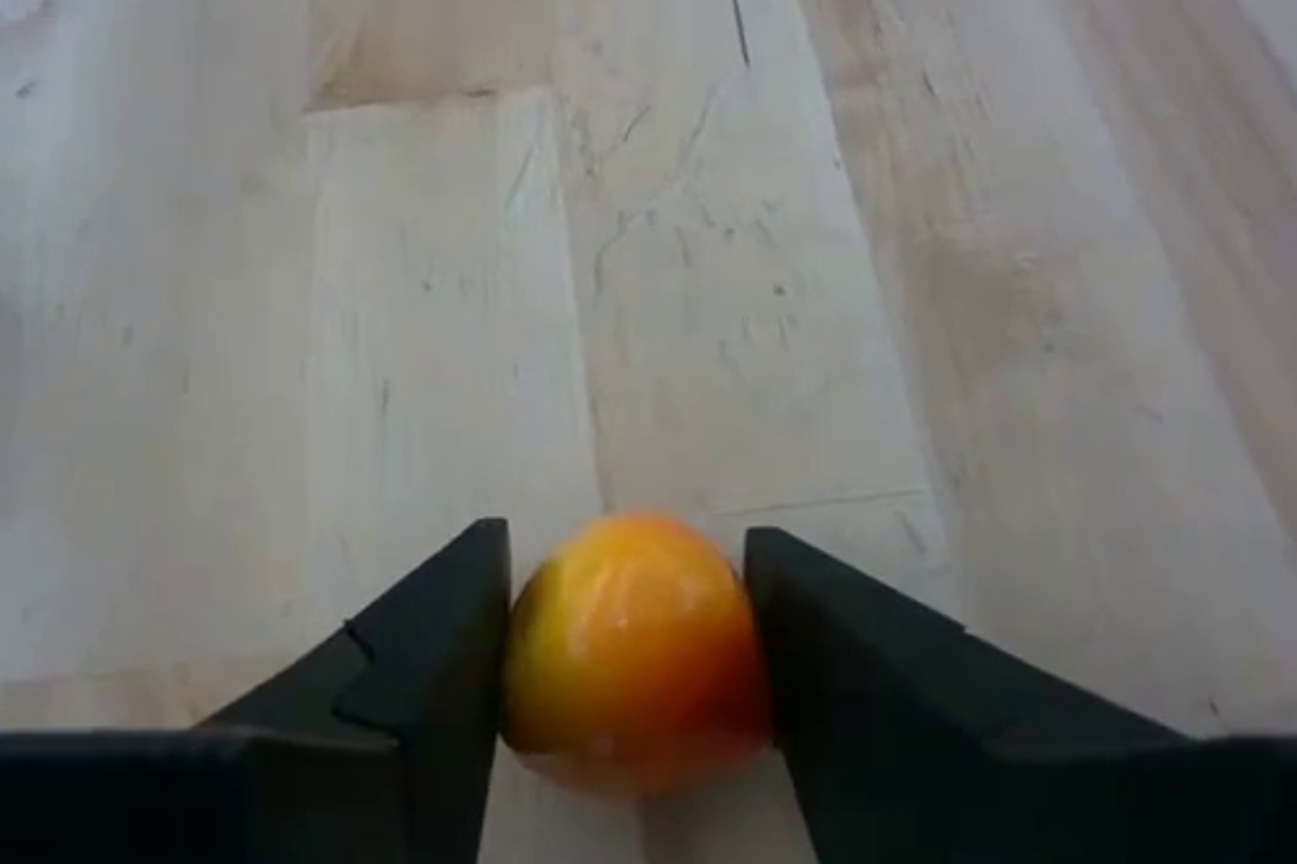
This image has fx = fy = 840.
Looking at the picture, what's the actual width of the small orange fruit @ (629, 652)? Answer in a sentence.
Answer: The small orange fruit @ (629, 652) is approximately 2.4 centimetres in width.
